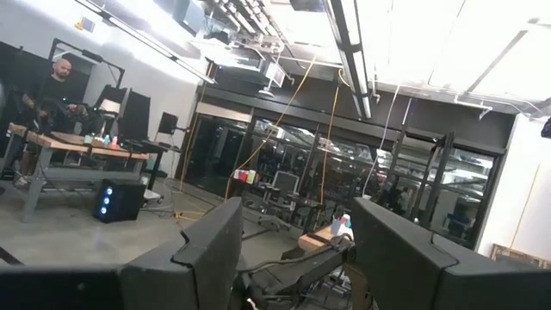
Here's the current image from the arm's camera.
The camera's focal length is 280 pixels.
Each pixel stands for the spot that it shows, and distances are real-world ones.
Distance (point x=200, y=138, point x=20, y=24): 118 inches
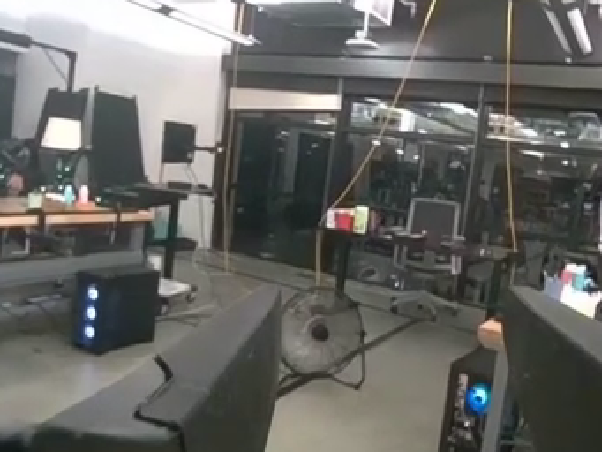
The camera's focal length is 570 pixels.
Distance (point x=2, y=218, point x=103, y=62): 80 inches
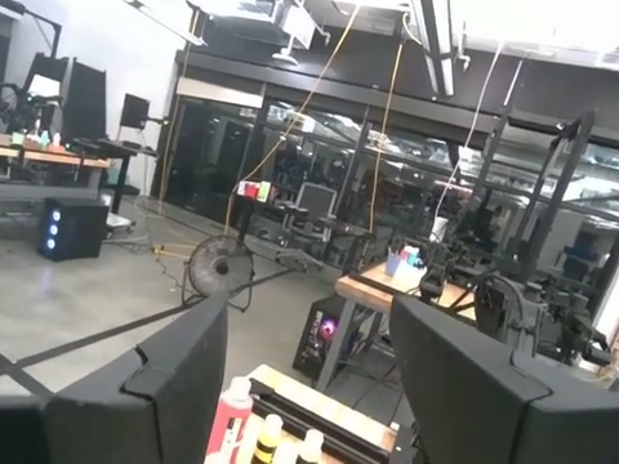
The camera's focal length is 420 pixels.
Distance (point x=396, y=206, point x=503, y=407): 190 inches
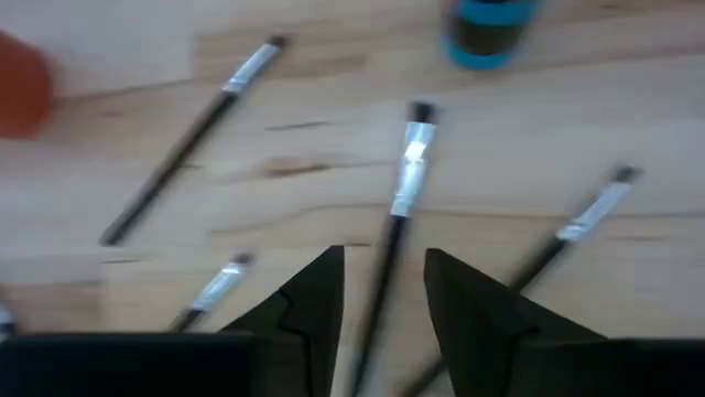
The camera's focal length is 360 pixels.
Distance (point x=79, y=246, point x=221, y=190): 4 inches
